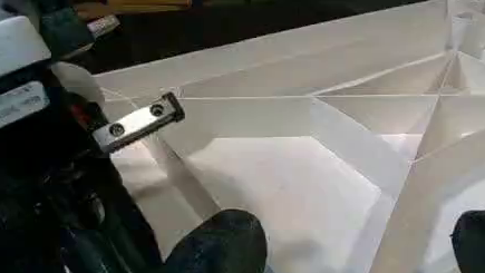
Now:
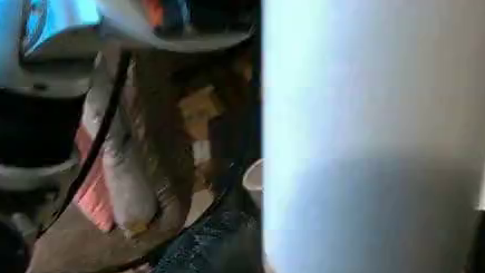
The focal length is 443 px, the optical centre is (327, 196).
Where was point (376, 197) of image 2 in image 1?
out of view
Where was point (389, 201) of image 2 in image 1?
out of view
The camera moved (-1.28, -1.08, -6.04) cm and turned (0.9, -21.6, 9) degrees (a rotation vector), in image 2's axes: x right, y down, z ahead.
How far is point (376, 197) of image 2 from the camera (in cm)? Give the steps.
Match in image 1: out of view, so can't triangulate
Depth ≈ 7.3 cm
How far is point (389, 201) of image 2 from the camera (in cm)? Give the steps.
Match in image 1: out of view, so can't triangulate
Depth ≈ 7.3 cm
